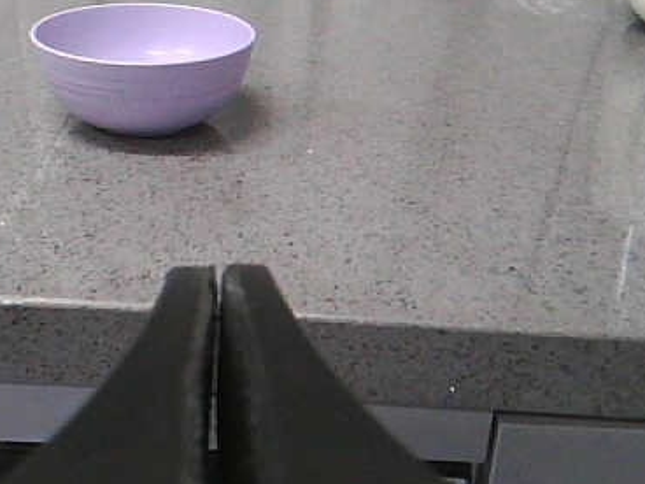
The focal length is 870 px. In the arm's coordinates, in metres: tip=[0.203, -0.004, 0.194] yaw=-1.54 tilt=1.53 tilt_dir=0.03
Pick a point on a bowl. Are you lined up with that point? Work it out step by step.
Bowl: at (139, 69)
Where the gripper would land if lowered straight down: below the image
Gap right in the image ~ -0.034 m
Gap up in the image ~ 0.330 m
Image right, in the arm's axes = (cos(yaw), sin(yaw)) = (cos(-1.54), sin(-1.54)) = (0.031, -1.000)
Image up, in the arm's axes = (-sin(yaw), cos(yaw)) = (1.000, 0.031)
Move = gap right * image right + gap up * image up = -0.034 * (0.031, -1.000) + 0.330 * (1.000, 0.031) = (0.329, 0.044) m
Target = tip + move = (0.203, -0.004) + (0.329, 0.044) = (0.532, 0.040) m
Length of the move = sqrt(0.329**2 + 0.044**2) = 0.332 m
Lined up (within 0.02 m)? 0.332 >= 0.02, so no
